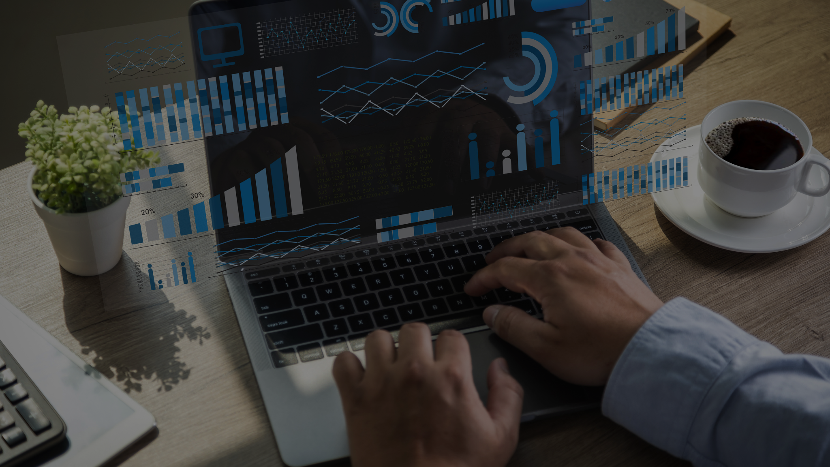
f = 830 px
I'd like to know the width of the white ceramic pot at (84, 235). ~8.0 cm
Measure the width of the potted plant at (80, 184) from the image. ~10.0 cm
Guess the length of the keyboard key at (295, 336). ~4.2 cm
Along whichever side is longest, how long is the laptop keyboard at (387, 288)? ~27.6 cm
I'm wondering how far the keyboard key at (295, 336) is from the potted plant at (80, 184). ~19.6 cm
